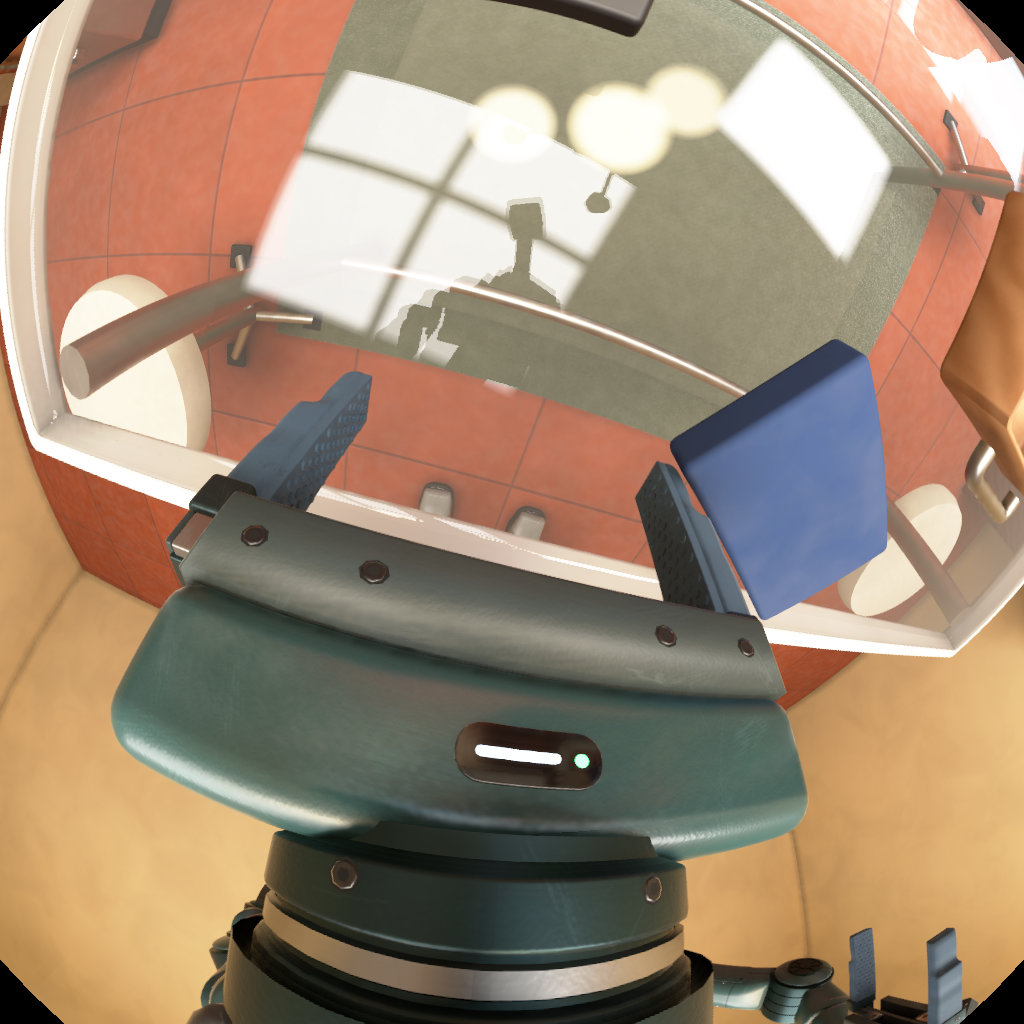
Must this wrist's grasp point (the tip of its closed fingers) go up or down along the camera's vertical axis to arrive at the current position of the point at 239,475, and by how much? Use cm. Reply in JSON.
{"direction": "down", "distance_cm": 1.9}

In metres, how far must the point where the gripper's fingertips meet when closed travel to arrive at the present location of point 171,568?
2.03

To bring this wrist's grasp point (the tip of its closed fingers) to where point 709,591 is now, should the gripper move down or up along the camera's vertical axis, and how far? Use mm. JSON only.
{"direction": "down", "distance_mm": 49}

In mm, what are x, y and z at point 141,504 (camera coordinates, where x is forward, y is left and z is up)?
(1175, 1492, 30)

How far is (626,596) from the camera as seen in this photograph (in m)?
0.07

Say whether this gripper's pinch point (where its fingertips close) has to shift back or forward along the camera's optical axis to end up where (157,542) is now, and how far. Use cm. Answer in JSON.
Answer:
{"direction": "forward", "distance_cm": 115.9}

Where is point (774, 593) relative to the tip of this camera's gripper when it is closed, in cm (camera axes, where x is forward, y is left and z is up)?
(3.1, -13.7, -7.0)

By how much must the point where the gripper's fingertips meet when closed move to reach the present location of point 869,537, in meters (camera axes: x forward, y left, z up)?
(0.005, -0.185, -0.041)

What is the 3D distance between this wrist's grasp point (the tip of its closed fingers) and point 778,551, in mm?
132

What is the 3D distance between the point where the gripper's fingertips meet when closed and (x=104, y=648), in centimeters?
261.8

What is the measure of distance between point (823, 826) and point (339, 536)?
10.123ft

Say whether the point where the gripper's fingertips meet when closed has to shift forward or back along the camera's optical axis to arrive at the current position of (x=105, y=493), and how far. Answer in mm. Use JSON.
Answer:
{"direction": "forward", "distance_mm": 994}

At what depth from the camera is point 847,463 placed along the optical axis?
0.13 metres

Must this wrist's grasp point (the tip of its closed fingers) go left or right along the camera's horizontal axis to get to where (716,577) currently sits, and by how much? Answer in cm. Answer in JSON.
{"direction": "right", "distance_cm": 5.8}

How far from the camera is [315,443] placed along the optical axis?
0.10m

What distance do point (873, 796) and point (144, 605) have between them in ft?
14.11

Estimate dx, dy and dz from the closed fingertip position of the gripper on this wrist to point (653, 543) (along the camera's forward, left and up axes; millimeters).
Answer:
(-11, -49, -39)

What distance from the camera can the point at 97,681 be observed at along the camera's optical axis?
120.1 cm

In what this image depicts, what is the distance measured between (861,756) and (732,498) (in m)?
2.78

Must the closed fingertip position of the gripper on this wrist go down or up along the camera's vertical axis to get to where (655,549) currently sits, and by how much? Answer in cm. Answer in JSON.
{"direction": "down", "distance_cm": 4.1}
